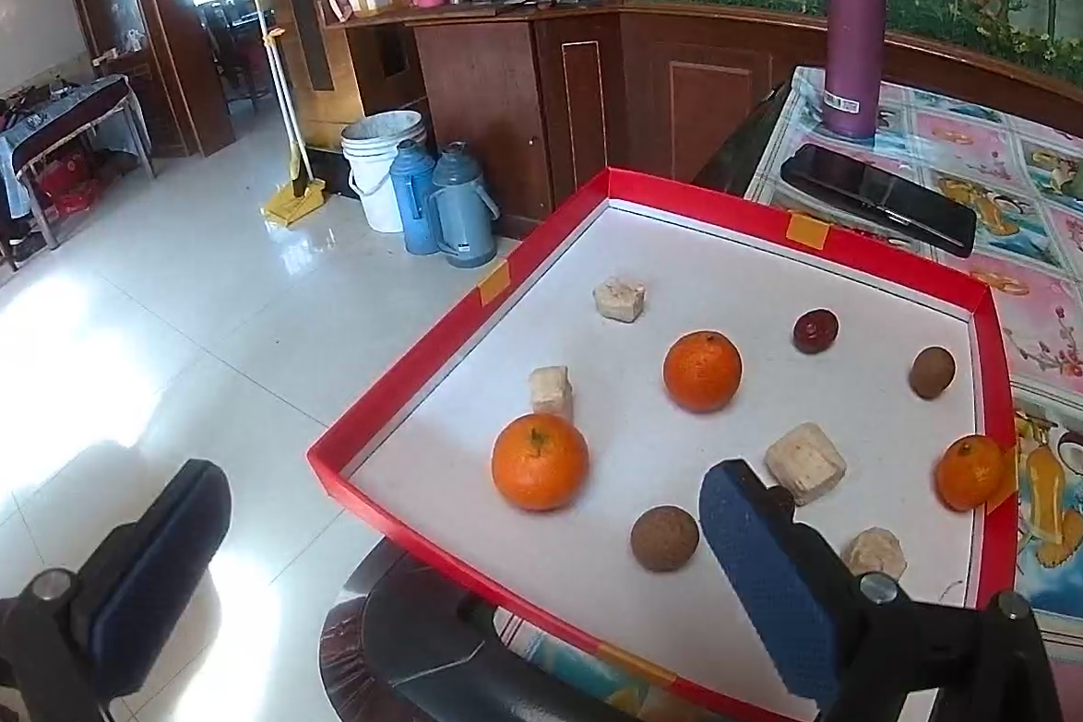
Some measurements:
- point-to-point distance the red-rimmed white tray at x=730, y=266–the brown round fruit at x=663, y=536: 190 mm.
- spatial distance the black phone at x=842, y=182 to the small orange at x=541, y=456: 353 mm.
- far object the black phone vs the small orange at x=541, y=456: The black phone.
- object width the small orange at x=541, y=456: 34 mm.
